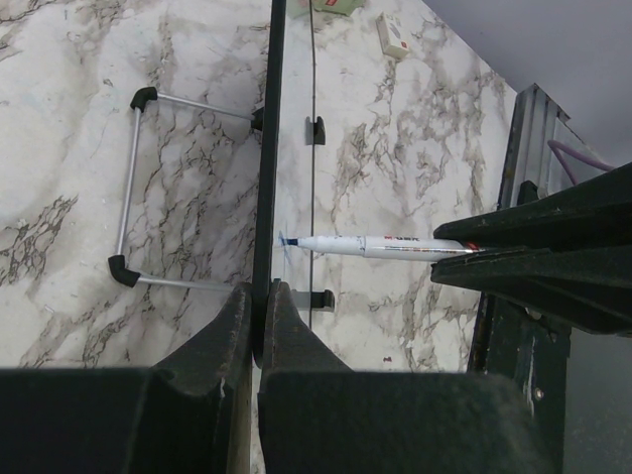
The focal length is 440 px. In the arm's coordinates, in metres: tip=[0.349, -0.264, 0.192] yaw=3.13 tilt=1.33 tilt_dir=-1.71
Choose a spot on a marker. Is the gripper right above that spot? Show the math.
Marker: pixel (379, 247)
Spot straight below the gripper: (154, 364)
Offset right in the image: about 0.056 m
Offset up in the image: about 0.029 m
Image right, in the arm's axes = (cos(yaw), sin(yaw)) = (cos(3.13), sin(3.13)) = (-1.000, 0.012)
Image up, in the arm's axes = (-sin(yaw), cos(yaw)) = (-0.012, -1.000)
Move = offset right * image right + offset up * image up = 0.056 * (-1.000, 0.012) + 0.029 * (-0.012, -1.000) = (-0.056, -0.028) m
New position = tip + move = (0.349, -0.264) + (-0.056, -0.028) = (0.293, -0.292) m
Length of the move = sqrt((-0.056)^2 + (-0.028)^2) = 0.063 m
Lined up (within 0.02 m)? 0.063 >= 0.02, so no
